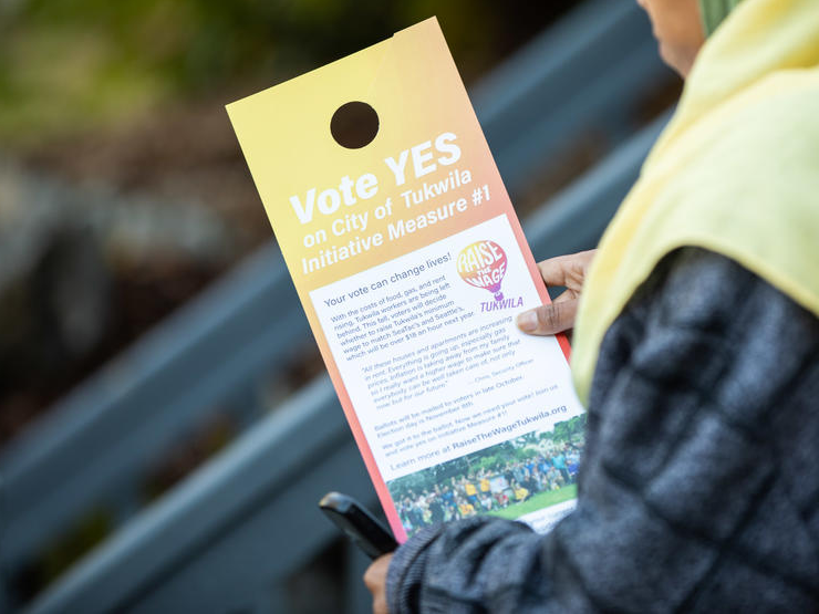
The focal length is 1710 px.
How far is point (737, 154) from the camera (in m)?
0.785
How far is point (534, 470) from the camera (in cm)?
91.5
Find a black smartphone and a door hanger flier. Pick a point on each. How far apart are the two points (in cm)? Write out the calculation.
Black smartphone: pixel (358, 524), depth ≈ 90.0 cm
Door hanger flier: pixel (418, 284), depth ≈ 90.9 cm
Offset across the image ≈ 13.0 cm
Depth offset = 90.9 − 90.0 = 0.9 cm
Straight-line distance = √(offset across the image² + depth offset²) = √(13.0² + 0.9²) = 13.0 cm
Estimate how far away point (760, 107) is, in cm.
80.2
